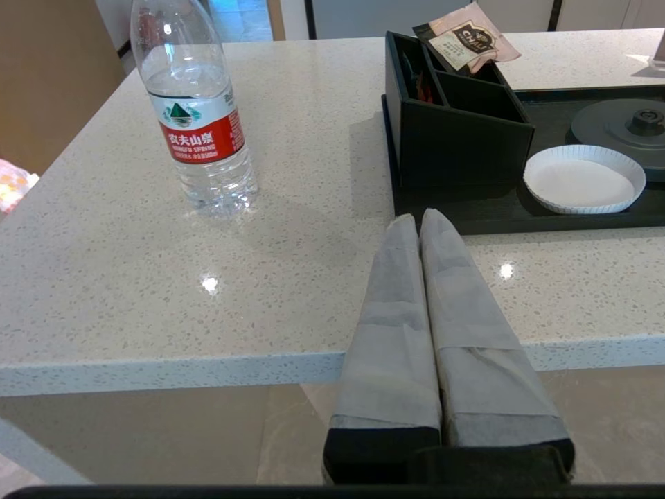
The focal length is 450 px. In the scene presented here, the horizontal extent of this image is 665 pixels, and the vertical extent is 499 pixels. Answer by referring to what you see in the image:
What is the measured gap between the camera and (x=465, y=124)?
0.356 metres

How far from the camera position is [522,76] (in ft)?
1.959

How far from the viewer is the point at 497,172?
39.1cm

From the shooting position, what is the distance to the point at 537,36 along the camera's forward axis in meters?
0.703

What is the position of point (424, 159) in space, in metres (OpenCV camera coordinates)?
(0.081, -0.078, 0.382)

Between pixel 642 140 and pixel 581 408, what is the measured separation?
0.967 metres

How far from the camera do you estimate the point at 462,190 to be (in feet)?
1.308

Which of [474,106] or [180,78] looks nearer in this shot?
[180,78]

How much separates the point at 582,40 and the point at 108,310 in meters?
0.755

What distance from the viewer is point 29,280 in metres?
0.391

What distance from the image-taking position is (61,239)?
0.425 metres

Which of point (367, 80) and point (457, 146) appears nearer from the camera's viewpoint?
point (457, 146)

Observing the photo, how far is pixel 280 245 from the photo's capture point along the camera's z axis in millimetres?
388

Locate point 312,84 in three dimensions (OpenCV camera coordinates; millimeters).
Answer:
(-24, -223, 613)

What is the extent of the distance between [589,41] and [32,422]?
85.7 cm

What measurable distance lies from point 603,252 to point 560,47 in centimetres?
47.1

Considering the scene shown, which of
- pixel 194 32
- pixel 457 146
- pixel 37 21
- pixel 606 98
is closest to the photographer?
pixel 194 32
